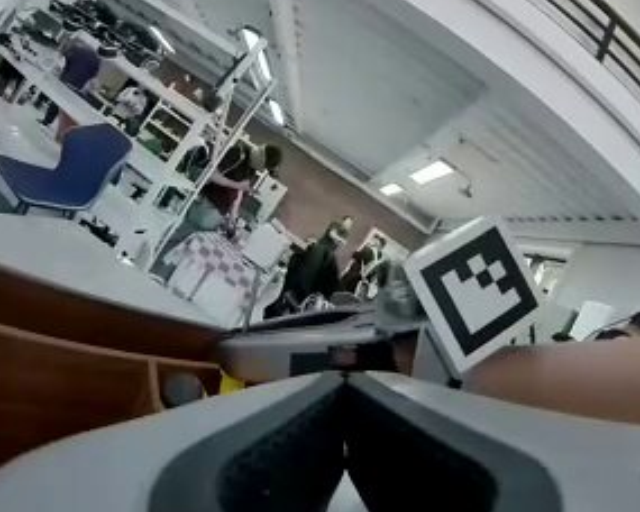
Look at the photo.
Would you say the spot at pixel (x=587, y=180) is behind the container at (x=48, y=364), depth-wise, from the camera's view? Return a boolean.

True

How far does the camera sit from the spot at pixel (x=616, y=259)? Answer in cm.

About 253 cm.

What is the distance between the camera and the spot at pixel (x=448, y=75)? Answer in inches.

About 96 in.

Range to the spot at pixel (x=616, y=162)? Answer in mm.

About 1682 mm.

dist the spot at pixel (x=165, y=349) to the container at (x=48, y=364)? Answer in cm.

About 12 cm.

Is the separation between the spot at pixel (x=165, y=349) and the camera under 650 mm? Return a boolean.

True

